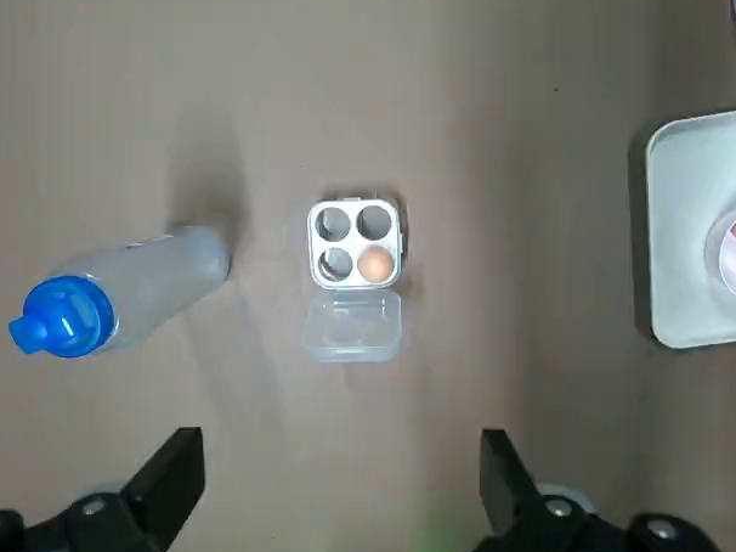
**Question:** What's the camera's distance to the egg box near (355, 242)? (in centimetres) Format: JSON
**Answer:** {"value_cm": 54.5}

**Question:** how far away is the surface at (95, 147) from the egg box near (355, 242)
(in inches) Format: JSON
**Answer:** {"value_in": 13.2}

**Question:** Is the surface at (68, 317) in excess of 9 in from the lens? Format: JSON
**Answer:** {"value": true}

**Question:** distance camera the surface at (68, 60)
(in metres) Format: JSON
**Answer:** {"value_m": 0.547}

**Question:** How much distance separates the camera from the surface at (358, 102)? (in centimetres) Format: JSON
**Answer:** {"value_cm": 53.8}

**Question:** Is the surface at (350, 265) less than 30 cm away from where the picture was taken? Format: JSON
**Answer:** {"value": false}

